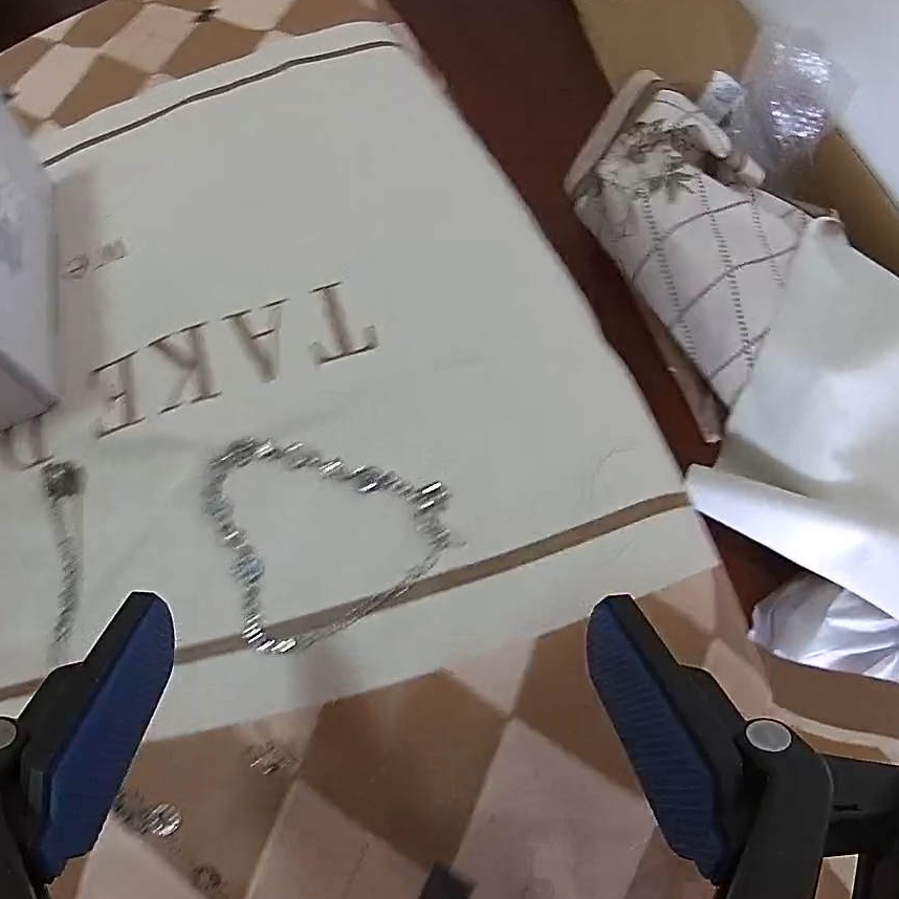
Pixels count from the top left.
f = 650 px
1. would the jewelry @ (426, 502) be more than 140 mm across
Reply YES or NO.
NO
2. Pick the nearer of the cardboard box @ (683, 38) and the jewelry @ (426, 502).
jewelry
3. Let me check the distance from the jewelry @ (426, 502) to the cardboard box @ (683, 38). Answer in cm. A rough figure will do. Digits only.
65
